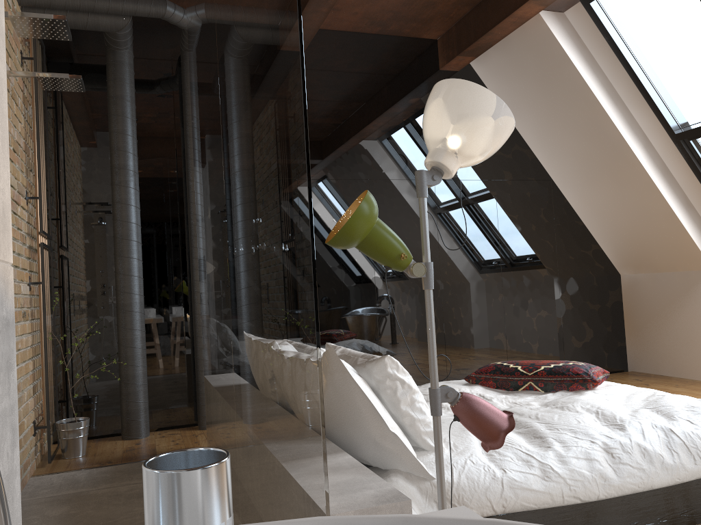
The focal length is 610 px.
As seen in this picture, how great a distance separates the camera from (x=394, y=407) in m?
2.17

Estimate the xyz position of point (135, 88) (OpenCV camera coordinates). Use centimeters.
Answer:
(-173, -140, 489)

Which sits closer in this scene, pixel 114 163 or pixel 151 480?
pixel 151 480

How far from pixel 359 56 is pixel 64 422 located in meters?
3.87

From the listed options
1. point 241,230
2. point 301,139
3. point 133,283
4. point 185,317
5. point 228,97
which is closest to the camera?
point 301,139

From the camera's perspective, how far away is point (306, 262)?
4.84 ft

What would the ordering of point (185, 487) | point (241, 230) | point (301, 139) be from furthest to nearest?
1. point (241, 230)
2. point (301, 139)
3. point (185, 487)

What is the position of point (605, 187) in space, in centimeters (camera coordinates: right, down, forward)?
(238, -70, 567)

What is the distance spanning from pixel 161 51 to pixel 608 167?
4003mm

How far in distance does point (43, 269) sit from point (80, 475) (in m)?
1.31

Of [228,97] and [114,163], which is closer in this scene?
[228,97]

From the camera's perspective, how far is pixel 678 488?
93.6 inches

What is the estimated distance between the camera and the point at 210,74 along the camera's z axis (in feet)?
10.1

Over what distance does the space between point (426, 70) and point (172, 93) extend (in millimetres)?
2368

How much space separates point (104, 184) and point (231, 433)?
2.72m

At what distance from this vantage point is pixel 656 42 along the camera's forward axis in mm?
4613

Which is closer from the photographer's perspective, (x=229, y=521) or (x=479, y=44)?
(x=229, y=521)

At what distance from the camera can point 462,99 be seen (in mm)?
1623

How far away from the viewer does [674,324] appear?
576cm

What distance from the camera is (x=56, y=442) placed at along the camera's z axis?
13.6 feet

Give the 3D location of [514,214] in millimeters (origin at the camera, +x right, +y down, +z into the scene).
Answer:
(1618, -476, 5990)

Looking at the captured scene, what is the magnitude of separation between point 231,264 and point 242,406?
0.61m

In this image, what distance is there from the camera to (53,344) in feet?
13.8
